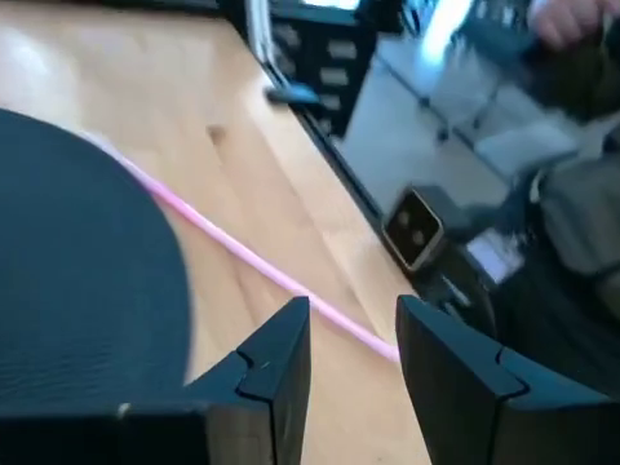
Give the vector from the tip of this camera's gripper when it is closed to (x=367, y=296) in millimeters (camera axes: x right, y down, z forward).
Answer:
(26, 21, 159)

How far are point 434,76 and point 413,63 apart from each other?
0.181m

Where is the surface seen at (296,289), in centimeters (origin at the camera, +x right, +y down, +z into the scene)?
(-0.8, 3.5, 25.6)

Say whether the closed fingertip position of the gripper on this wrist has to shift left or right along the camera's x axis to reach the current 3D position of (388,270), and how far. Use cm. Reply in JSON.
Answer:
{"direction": "right", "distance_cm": 4.4}

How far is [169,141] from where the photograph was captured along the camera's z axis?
0.335 metres

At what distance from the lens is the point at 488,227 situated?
29.33 inches

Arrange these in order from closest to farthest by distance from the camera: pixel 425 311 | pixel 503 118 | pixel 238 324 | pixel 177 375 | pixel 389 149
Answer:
pixel 425 311 < pixel 177 375 < pixel 238 324 < pixel 389 149 < pixel 503 118

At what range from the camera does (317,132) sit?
1.320 feet

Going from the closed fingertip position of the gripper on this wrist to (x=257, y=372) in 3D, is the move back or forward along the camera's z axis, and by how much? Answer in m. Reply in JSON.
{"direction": "back", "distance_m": 0.044}

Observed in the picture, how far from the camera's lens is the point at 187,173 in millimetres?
312

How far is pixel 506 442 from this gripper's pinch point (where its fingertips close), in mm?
56

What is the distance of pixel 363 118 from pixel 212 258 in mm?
2098

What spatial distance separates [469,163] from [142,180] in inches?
82.89

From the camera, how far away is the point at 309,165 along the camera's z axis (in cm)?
35.8

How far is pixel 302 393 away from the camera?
3.30 inches

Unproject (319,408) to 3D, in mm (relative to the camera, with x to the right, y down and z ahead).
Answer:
(5, 88, 207)

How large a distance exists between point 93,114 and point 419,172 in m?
1.779

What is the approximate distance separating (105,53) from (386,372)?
0.395 metres

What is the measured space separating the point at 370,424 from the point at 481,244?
56.3 cm

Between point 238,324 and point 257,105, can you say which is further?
point 257,105

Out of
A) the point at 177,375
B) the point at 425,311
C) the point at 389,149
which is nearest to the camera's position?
the point at 425,311

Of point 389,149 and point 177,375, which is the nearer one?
point 177,375

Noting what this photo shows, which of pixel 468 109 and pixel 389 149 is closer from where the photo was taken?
pixel 389 149

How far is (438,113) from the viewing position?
2.482m

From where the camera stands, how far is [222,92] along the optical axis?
41.4cm

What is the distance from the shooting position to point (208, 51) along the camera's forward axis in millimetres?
474

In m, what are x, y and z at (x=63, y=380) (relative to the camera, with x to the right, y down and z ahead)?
(-0.110, 0.066, 0.186)
